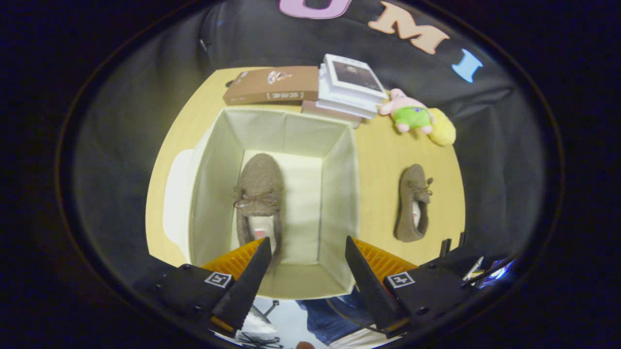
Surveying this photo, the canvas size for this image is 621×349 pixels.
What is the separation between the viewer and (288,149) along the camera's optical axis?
0.325 m

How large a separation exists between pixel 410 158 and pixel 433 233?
306 millimetres

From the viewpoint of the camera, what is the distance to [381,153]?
1.400 ft

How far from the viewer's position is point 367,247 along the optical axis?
0.396 feet

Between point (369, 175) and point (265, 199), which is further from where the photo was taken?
point (369, 175)

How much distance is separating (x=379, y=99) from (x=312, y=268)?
50.6 centimetres

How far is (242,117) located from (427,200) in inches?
17.58

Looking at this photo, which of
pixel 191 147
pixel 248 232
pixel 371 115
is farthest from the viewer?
pixel 371 115

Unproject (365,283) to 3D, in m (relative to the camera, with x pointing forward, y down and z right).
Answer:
(0.081, 0.078, 0.034)

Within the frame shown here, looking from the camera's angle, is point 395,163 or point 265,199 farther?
point 395,163

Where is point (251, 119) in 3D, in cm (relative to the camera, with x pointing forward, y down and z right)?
(22.9, -11.4, -10.2)

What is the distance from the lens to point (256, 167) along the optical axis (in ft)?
0.782

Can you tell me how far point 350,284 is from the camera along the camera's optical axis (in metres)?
0.157

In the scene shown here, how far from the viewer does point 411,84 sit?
22.73 inches

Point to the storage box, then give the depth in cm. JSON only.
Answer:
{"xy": [339, 194], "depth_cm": 24.2}

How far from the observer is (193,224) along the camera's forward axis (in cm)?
14.6

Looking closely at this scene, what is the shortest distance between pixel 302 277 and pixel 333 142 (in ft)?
0.911

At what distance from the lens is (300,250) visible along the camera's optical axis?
297 millimetres
